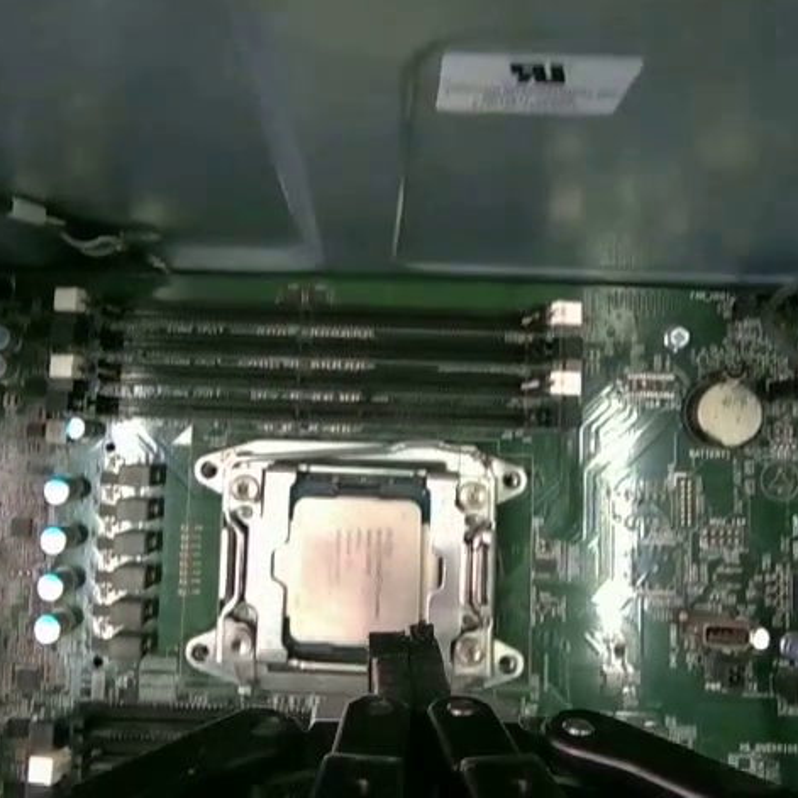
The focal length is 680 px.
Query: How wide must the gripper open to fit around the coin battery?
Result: 23 mm
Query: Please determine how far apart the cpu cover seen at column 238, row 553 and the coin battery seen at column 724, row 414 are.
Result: 154 mm
